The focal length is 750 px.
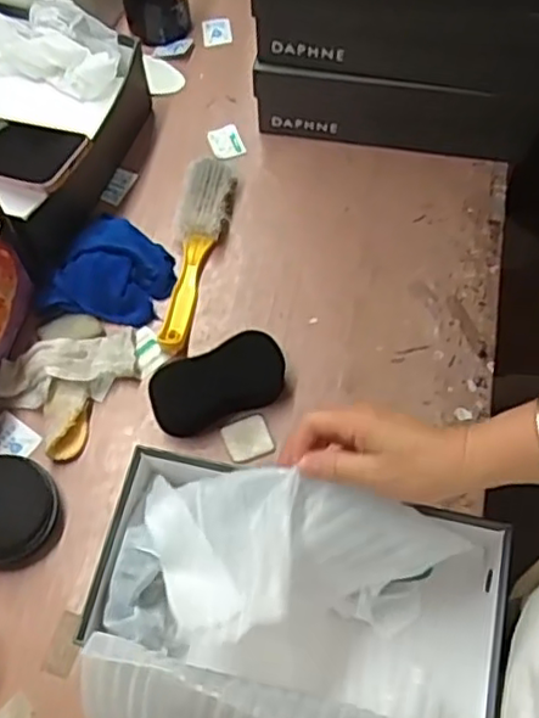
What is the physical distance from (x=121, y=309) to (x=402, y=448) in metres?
0.358

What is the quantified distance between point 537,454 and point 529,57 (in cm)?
40.9

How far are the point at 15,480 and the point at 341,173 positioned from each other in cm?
47.1

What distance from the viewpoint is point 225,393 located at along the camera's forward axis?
70.3cm

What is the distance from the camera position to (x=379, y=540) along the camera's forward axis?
21.58 inches

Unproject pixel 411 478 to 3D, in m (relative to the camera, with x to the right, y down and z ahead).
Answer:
(0.094, 0.079, 0.501)

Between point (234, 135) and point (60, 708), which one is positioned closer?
point (60, 708)

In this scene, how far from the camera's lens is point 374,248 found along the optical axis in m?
0.790

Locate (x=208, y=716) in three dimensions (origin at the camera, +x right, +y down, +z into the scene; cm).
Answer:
(-4.0, 23.6, 49.3)

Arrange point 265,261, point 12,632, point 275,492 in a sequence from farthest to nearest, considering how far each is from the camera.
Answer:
point 265,261, point 12,632, point 275,492

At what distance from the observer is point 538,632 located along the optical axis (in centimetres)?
46.6

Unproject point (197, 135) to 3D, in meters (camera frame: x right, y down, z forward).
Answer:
(-0.082, -0.255, 0.865)

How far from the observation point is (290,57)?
0.763 metres

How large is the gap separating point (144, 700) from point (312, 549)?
15.4 centimetres

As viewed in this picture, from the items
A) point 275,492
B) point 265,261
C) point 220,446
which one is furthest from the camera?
point 265,261

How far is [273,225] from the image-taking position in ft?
2.632

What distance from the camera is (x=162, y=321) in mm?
752

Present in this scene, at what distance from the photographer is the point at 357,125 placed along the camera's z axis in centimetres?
82.4

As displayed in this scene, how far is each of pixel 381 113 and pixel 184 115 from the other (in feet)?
0.754

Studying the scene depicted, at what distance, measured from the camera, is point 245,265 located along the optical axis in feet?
2.568

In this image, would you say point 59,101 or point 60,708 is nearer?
point 60,708

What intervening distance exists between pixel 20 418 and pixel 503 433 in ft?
1.452

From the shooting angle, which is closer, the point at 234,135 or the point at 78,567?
the point at 78,567
